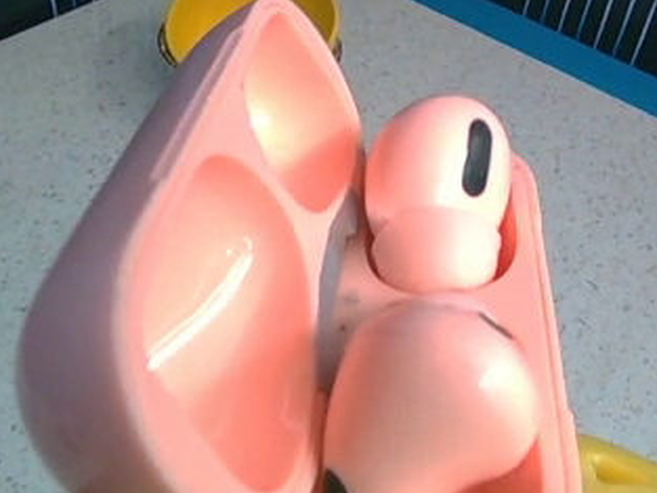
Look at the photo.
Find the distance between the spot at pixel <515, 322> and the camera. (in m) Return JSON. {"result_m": 0.066}
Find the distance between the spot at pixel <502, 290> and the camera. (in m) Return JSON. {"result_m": 0.070}
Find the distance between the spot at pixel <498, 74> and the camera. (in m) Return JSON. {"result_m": 0.647}
